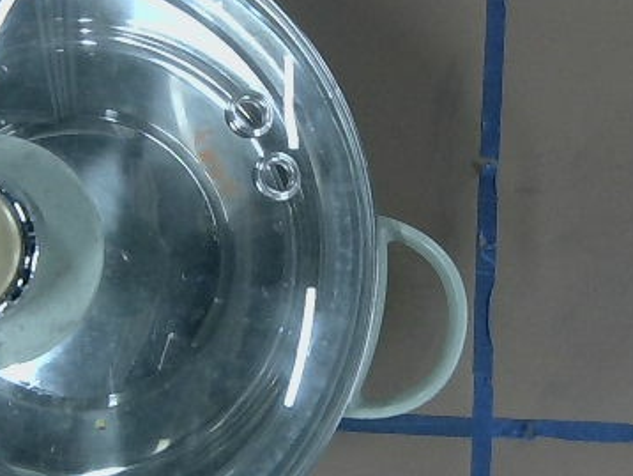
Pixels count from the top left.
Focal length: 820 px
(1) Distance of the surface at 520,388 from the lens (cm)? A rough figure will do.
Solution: 41
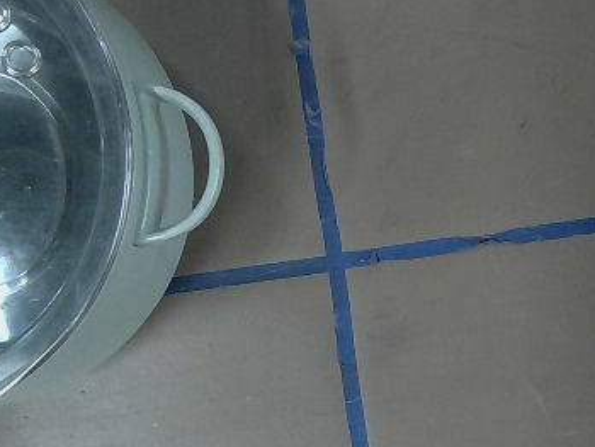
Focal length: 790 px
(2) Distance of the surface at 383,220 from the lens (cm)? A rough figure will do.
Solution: 47
